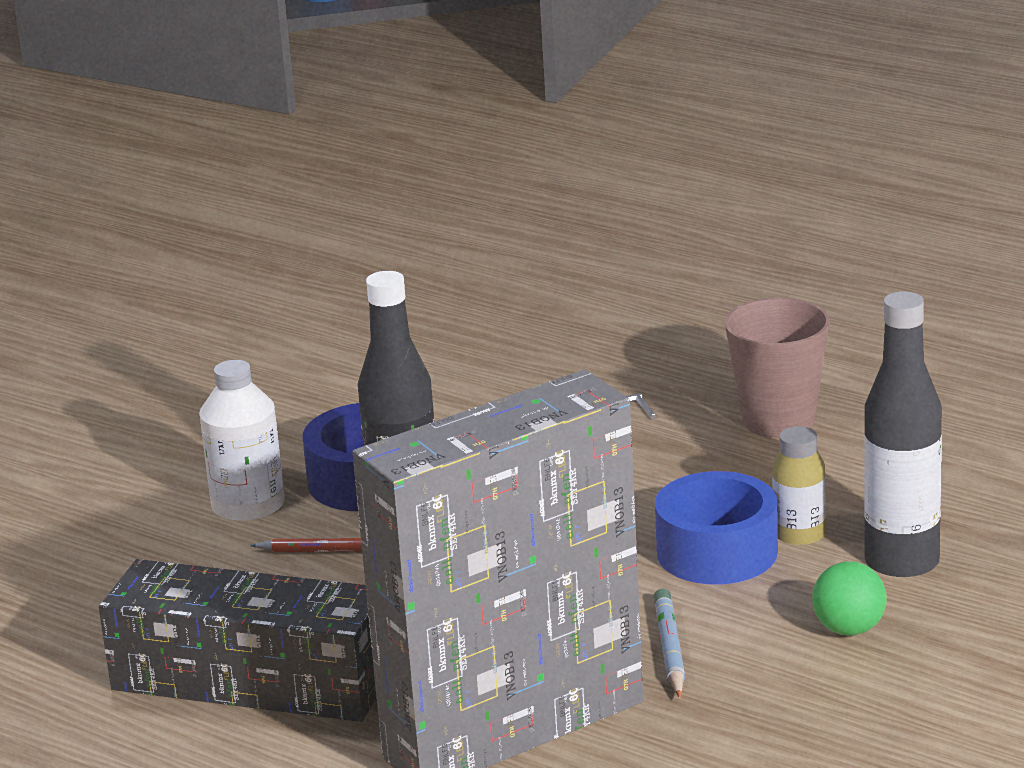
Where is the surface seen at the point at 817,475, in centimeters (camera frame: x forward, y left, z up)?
(224.7, -24.6, -7.4)

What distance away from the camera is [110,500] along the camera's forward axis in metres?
2.404

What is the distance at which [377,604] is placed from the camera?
196.5cm

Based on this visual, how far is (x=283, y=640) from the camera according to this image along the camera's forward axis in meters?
2.070

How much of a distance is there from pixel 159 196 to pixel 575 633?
1.113 m

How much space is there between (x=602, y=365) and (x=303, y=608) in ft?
1.878

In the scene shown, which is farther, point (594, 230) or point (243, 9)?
point (243, 9)

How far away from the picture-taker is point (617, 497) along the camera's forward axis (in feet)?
6.542

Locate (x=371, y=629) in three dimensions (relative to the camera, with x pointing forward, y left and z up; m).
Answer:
(1.988, 0.100, -0.175)

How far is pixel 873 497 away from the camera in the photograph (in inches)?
86.62

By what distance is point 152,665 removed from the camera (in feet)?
6.951

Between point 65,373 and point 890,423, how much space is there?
0.852 meters

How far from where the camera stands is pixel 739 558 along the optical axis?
2217mm

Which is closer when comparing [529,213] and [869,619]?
[869,619]

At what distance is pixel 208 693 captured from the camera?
6.940ft

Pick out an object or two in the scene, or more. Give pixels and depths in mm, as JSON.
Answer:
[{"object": "box", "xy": [502, 574], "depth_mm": 1962}]

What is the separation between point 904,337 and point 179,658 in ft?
1.982

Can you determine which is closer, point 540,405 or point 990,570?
point 540,405
